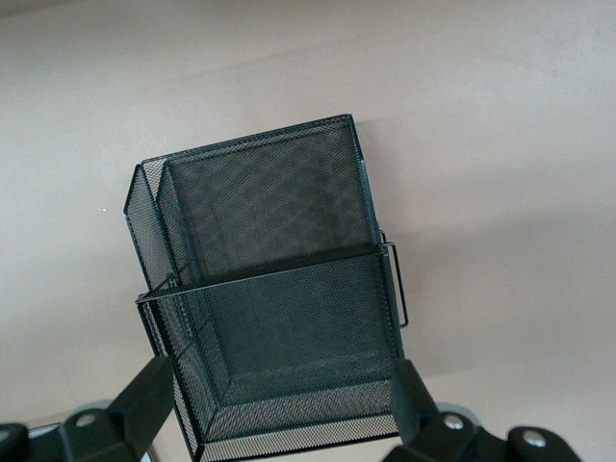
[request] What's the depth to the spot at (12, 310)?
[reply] roughly 54.2 centimeters
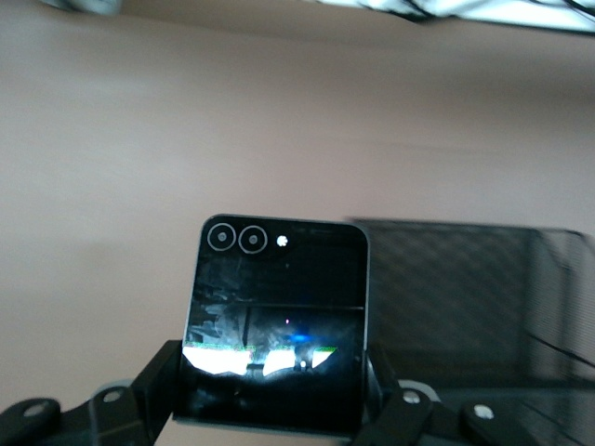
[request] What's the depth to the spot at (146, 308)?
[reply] roughly 41.4 centimeters
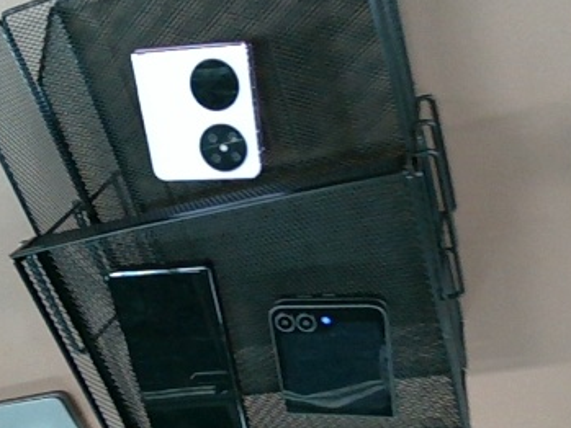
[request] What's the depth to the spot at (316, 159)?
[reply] roughly 48.5 centimeters
